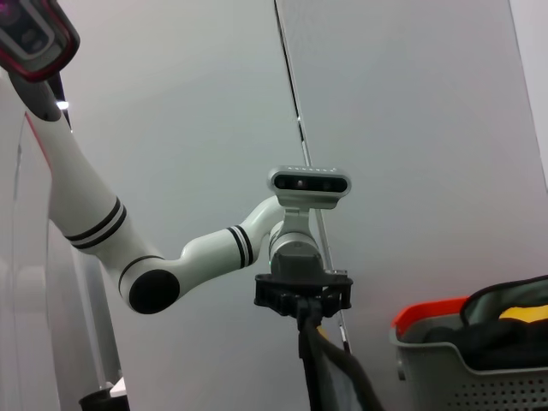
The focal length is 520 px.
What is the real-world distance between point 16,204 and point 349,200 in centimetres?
61.5

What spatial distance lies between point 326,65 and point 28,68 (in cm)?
63.3

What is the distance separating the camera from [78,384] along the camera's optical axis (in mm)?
3170

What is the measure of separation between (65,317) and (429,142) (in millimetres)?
2861

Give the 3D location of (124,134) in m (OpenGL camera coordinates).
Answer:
(-0.267, 0.126, -0.896)

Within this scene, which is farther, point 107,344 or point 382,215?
point 107,344

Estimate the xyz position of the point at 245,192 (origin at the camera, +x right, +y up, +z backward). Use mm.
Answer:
(-59, 26, -886)

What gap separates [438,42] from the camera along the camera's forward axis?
897mm

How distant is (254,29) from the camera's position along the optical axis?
0.89m

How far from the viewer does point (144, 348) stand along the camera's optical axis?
0.90 m

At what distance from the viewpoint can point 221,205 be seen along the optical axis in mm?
886

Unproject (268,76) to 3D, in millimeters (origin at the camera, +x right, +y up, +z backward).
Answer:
(-20, 224, -890)

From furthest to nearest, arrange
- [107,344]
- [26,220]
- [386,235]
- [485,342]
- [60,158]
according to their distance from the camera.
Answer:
[107,344] > [386,235] > [485,342] > [60,158] > [26,220]

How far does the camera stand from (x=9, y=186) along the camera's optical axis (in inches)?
13.36

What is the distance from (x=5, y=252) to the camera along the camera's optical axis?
312 mm

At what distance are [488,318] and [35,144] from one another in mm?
676

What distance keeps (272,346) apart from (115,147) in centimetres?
43.4

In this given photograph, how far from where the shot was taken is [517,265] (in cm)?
89.3

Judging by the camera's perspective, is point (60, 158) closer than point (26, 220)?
No

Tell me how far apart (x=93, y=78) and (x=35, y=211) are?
0.58 m

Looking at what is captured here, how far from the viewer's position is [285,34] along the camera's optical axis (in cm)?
89.1

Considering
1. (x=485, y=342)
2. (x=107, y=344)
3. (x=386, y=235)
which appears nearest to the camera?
(x=485, y=342)
